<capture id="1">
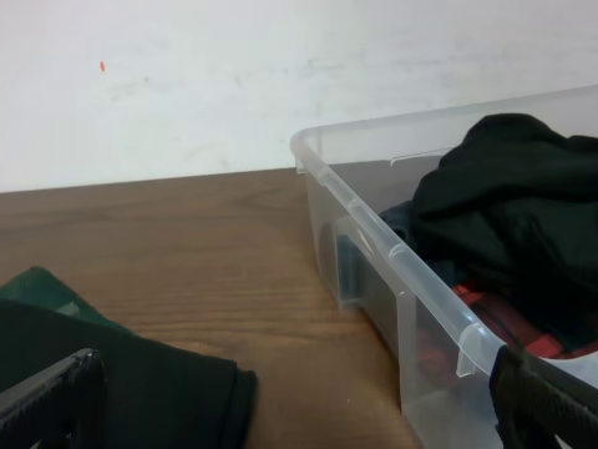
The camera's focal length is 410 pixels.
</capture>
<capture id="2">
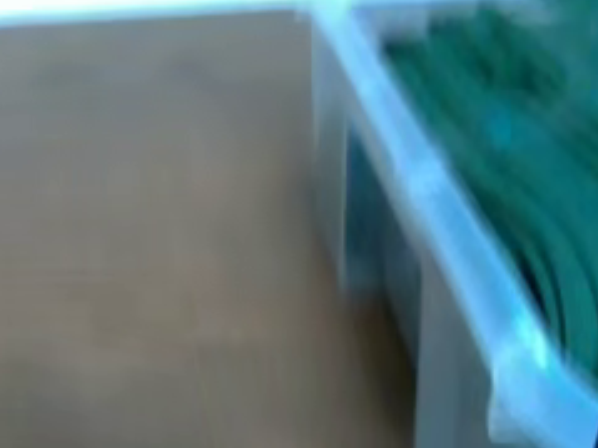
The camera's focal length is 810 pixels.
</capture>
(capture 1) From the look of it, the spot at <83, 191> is 59.2 cm from the camera.
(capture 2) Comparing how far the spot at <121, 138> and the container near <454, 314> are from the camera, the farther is the spot at <121, 138>.
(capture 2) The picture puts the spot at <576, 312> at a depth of 19.7 cm.
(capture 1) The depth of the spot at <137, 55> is 52.1 cm.
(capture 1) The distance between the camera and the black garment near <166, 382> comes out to 24.4 cm.
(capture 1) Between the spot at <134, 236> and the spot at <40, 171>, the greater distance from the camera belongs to the spot at <40, 171>.
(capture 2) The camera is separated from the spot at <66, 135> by 45.5 cm.
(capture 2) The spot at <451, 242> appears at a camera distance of 18.7 cm.
